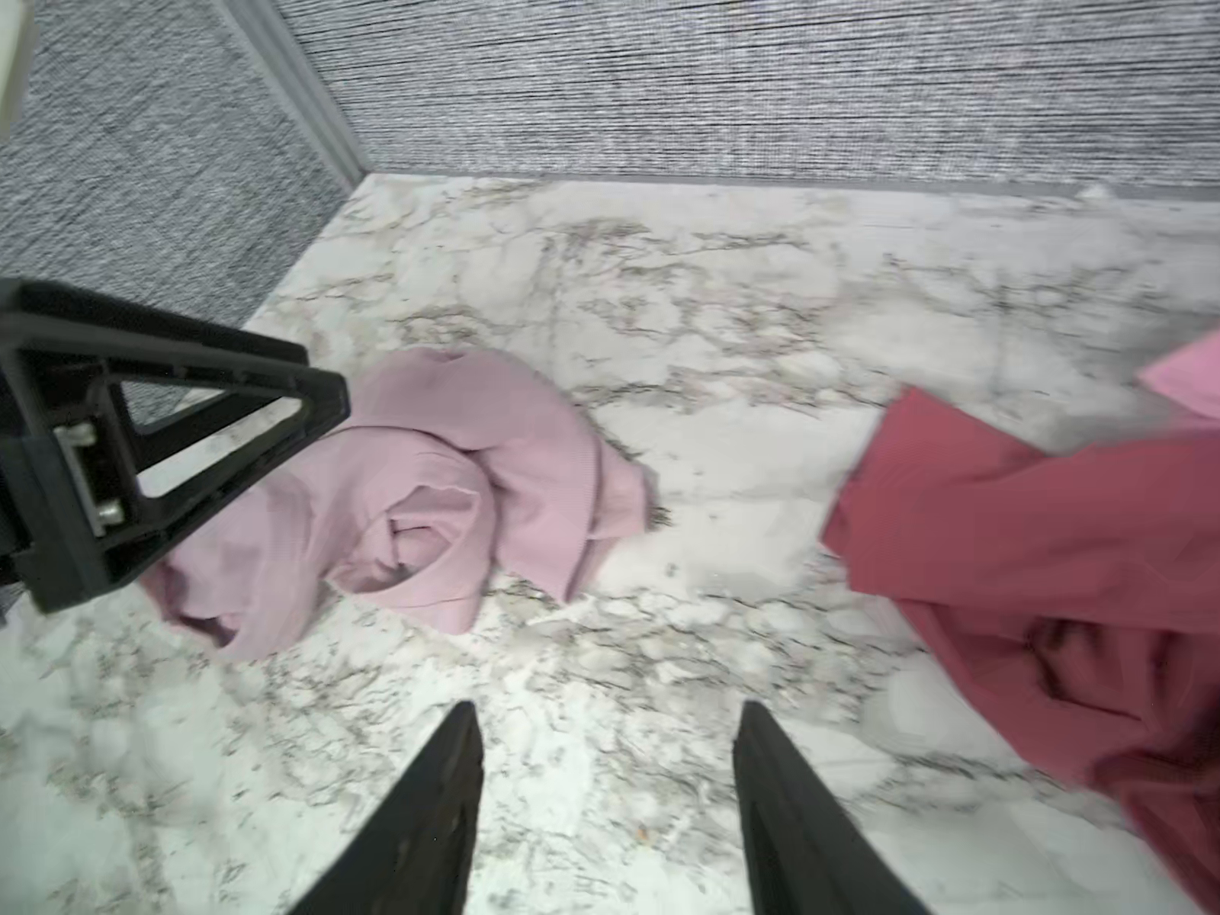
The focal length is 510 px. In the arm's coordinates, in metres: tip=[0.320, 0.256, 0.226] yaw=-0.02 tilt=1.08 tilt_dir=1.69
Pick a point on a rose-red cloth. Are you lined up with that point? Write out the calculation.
Rose-red cloth: at (1128, 589)
Going straight down, the gripper lands at: (713, 782)
Error right in the picture ≈ 0.185 m
Error up in the picture ≈ 0.059 m
Picture right, in the arm's axes = (cos(yaw), sin(yaw)) = (cos(-0.02), sin(-0.02)) = (1.000, -0.020)
Picture up, in the arm's axes = (-sin(yaw), cos(yaw)) = (0.020, 1.000)
Move = error right * picture right + error up * picture up = 0.185 * (1.000, -0.020) + 0.059 * (0.020, 1.000) = (0.186, 0.055) m
Goal = tip + move = (0.320, 0.256) + (0.186, 0.055) = (0.506, 0.311) m
Length of the move = sqrt(0.186^2 + 0.055^2) = 0.194 m
Lined up (within 0.02 m)? 0.194 >= 0.02, so no
